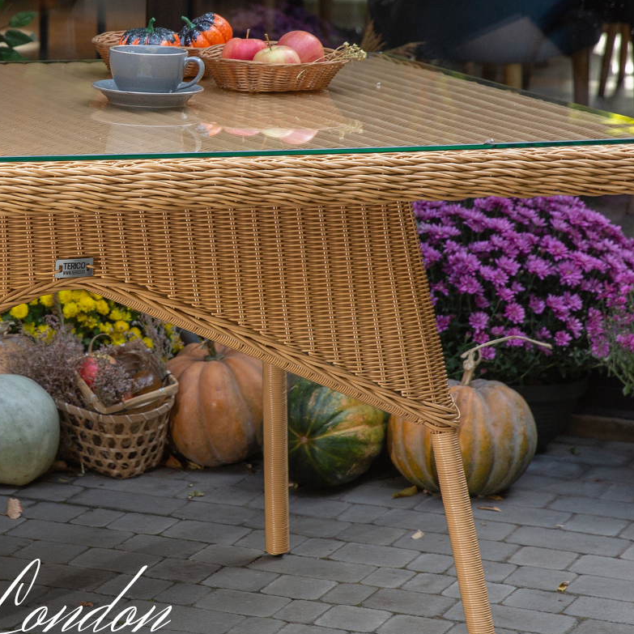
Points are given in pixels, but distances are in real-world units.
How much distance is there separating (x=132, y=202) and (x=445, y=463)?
1.19 meters

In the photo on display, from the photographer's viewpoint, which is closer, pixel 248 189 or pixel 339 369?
pixel 248 189

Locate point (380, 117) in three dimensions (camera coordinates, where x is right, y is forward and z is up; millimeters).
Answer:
(119, 4700, 374)

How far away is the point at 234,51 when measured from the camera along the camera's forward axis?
17.9 feet

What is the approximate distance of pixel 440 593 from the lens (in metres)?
5.70

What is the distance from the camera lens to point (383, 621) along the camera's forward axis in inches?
214

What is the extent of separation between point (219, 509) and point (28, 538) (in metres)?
0.64

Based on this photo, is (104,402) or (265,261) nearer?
(265,261)

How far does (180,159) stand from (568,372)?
12.3 ft

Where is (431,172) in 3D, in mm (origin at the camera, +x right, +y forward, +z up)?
(185, 4030, 232)

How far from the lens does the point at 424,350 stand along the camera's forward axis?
4.81 meters

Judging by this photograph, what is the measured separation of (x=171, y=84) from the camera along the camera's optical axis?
4.87 metres

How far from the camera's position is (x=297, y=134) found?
4.33 meters

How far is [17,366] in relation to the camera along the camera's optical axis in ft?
23.8

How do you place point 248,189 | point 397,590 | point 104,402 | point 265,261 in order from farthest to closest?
point 104,402 → point 397,590 → point 265,261 → point 248,189

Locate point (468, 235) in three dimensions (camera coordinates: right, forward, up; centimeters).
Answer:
(45, 751, 25)

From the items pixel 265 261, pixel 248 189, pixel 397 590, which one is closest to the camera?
pixel 248 189

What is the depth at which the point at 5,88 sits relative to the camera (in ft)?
17.4

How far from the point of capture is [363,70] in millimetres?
6010

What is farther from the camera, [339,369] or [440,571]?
[440,571]

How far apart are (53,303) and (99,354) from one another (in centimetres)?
57

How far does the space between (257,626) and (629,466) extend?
7.43ft

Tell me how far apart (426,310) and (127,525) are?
1777 mm
